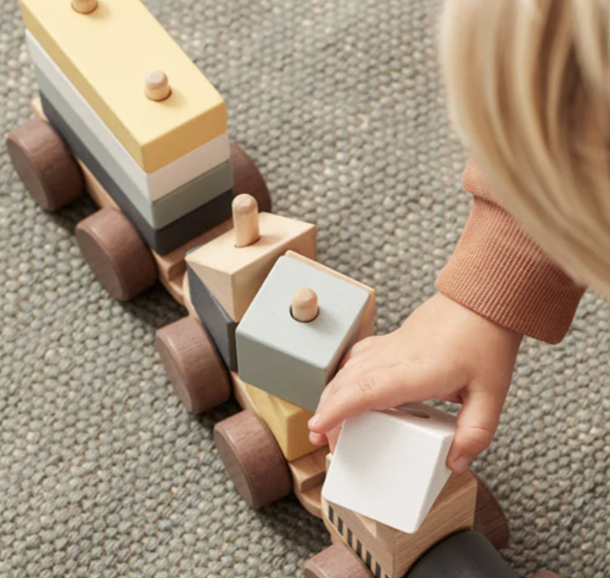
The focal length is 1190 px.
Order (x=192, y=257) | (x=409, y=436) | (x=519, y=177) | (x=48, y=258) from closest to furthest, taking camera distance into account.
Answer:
(x=519, y=177) → (x=409, y=436) → (x=192, y=257) → (x=48, y=258)

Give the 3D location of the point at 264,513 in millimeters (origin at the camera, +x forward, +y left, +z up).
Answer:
(808, 28, -153)

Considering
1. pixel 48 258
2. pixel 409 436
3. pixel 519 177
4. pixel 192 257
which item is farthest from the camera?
pixel 48 258

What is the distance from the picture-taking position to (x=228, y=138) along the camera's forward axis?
2.84ft

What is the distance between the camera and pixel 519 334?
2.28ft

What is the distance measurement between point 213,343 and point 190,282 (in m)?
0.04

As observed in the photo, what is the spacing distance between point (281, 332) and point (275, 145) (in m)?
0.28

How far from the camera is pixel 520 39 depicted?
39 centimetres

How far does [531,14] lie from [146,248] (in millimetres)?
503

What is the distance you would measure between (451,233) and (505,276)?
0.77 feet

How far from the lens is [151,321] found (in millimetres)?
878

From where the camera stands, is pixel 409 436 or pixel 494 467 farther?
pixel 494 467

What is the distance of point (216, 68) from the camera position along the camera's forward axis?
3.20ft

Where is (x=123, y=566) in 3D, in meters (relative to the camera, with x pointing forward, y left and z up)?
(0.79, 0.12, -0.18)

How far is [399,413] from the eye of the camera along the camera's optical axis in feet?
2.17

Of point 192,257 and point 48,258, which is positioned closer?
point 192,257

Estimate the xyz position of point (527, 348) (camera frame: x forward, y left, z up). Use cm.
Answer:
(86, -16, -4)

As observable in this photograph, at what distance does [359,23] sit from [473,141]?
0.58 metres

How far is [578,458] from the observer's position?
0.82 m

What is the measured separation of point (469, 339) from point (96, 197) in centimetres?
35

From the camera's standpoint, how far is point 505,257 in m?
0.67

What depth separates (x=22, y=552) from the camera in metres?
0.79
